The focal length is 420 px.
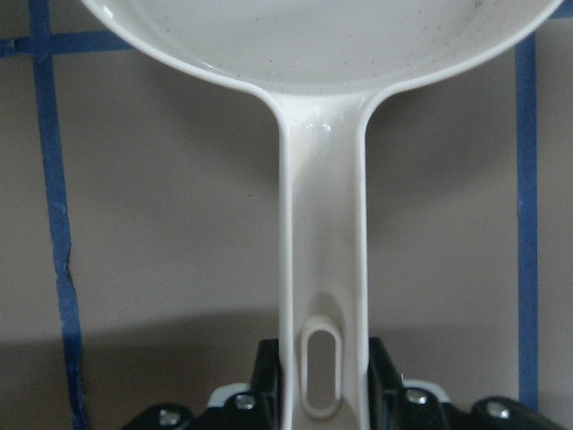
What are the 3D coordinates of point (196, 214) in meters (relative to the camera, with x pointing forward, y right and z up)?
(0.212, -0.047, 0.000)

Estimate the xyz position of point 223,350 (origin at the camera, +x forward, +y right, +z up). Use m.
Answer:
(0.218, -0.034, -0.071)

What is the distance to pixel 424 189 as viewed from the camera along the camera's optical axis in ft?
0.690

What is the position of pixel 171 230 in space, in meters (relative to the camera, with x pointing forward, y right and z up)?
(0.213, -0.060, -0.008)

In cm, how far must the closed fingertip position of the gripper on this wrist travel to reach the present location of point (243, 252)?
7.4

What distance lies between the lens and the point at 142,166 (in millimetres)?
211

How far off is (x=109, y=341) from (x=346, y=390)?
14.2cm

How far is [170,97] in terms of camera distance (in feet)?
0.682

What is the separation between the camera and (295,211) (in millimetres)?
155

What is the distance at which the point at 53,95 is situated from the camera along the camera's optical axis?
8.21 inches

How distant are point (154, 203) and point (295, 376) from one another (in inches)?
4.72

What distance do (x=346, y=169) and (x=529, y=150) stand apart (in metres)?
0.112

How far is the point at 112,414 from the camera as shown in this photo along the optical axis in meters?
0.221

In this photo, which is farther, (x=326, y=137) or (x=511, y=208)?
(x=511, y=208)

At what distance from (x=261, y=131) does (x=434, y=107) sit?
0.087 m

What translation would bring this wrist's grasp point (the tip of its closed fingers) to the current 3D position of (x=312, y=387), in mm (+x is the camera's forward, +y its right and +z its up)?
(56, 1, -32)

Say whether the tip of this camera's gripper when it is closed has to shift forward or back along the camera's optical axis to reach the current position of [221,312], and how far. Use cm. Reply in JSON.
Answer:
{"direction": "forward", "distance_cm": 5.6}

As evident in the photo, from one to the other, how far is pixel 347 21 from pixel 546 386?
0.213 meters

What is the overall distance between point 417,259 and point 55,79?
204mm

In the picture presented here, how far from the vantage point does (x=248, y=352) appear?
0.714 feet

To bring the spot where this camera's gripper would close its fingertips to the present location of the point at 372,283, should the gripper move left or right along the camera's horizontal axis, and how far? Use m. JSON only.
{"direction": "right", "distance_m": 0.032}

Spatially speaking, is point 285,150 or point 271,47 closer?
point 285,150

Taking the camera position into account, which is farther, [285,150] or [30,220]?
[30,220]

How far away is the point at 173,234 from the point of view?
213 millimetres

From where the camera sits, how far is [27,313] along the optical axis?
21.7 centimetres
